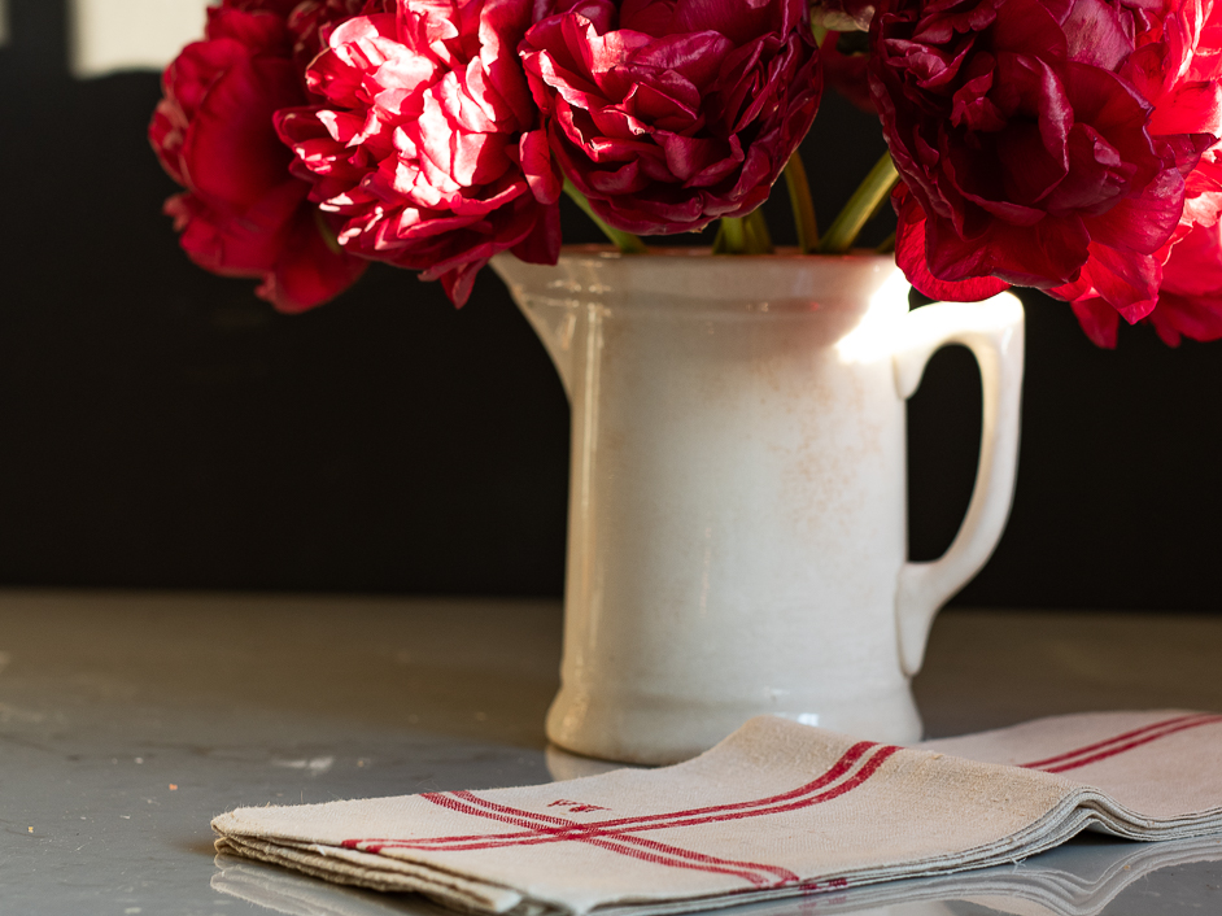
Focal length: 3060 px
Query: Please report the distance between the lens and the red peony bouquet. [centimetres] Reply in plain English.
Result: Roughly 101.3 centimetres.
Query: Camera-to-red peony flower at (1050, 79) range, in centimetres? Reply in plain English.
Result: I'd say 97.1 centimetres.
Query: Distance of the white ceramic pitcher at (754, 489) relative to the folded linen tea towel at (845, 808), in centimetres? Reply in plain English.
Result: Somewhere around 15.4 centimetres.
